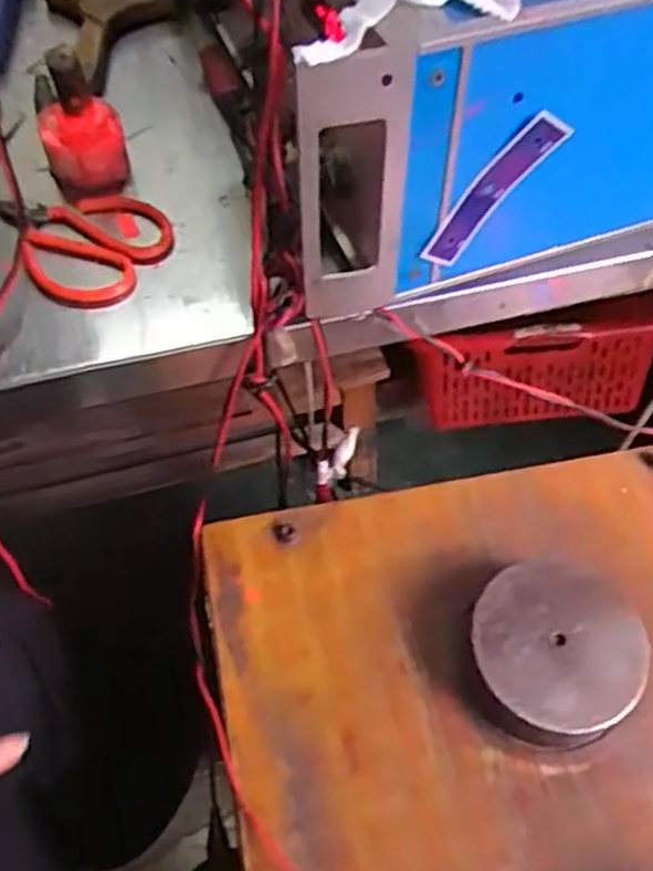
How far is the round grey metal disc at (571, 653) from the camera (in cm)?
43.2
